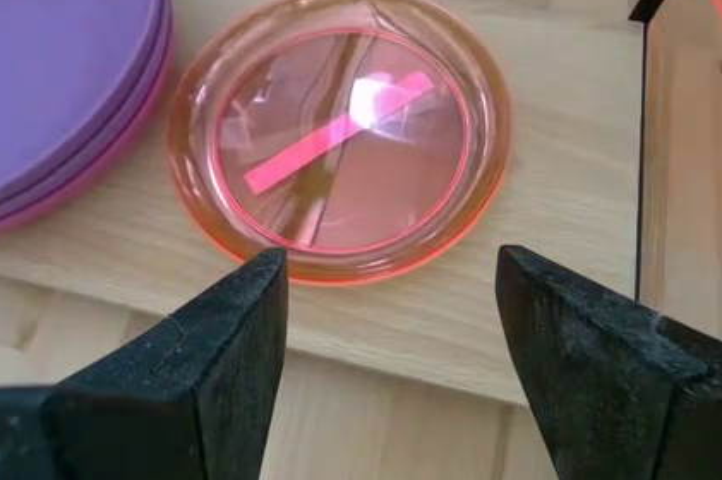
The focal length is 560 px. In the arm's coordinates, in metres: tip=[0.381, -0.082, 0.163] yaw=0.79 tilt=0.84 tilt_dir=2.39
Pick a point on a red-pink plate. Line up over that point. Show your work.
Red-pink plate: at (340, 126)
Spot straight below the gripper: (384, 380)
Gap right in the image ≈ -0.016 m
Gap up in the image ≈ 0.115 m
Image right, in the arm's axes = (cos(yaw), sin(yaw)) = (cos(0.79), sin(0.79)) = (0.704, 0.710)
Image up, in the arm's axes = (-sin(yaw), cos(yaw)) = (-0.710, 0.704)
Move = gap right × image right + gap up × image up = -0.016 × (0.704, 0.710) + 0.115 × (-0.710, 0.704) = (-0.093, 0.070) m
New position = tip + move = (0.381, -0.082) + (-0.093, 0.070) = (0.288, -0.012) m
Length of the move = √((-0.093)² + 0.070²) = 0.116 m
Lined up already (within 0.02 m)? 0.116 ≥ 0.02, so no
